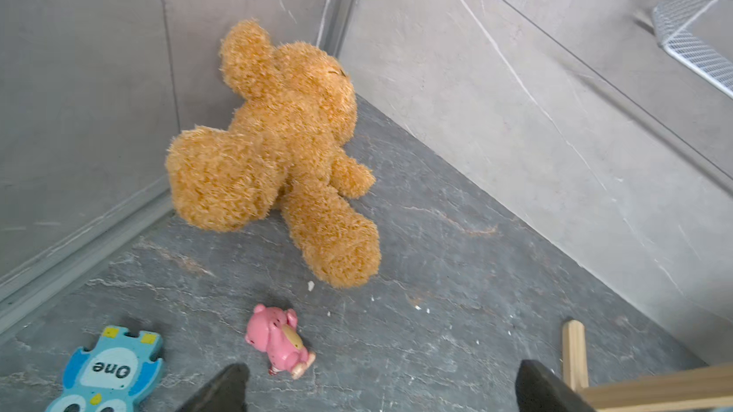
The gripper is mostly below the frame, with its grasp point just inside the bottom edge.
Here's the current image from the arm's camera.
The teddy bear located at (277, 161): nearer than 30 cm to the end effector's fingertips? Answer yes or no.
yes

